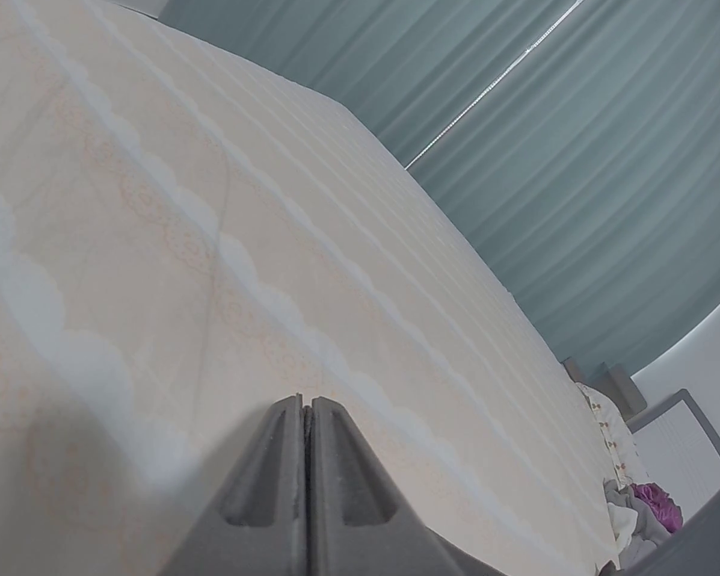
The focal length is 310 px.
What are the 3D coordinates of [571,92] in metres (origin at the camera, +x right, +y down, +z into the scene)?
(0.923, -0.768, 1.042)

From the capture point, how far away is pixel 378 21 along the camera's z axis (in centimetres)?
105.9

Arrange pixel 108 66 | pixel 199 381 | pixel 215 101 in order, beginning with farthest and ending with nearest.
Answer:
pixel 215 101
pixel 108 66
pixel 199 381

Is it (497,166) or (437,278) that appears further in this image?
(497,166)

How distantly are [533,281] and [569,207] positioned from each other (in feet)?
1.23

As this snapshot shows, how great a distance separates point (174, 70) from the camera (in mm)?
190

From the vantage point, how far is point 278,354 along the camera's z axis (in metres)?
0.12

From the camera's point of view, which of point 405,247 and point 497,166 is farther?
point 497,166

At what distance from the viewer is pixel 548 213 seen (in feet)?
4.19

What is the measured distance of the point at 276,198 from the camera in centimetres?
19.1

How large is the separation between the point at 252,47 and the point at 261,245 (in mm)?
1598

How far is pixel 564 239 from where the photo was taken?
4.305ft

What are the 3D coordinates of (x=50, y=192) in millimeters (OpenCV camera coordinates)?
(-100, -28, 68)

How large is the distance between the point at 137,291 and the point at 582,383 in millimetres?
1730

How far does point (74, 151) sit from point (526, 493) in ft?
1.15

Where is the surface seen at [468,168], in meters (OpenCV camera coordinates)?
(0.474, -0.493, 1.259)

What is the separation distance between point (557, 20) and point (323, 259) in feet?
5.11

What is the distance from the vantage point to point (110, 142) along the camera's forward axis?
0.10m

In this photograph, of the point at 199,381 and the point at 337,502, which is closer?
the point at 337,502

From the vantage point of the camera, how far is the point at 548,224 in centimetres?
129.7

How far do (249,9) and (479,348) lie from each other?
173.7 cm

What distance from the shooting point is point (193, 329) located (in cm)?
9.2

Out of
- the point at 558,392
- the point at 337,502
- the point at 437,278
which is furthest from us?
the point at 558,392
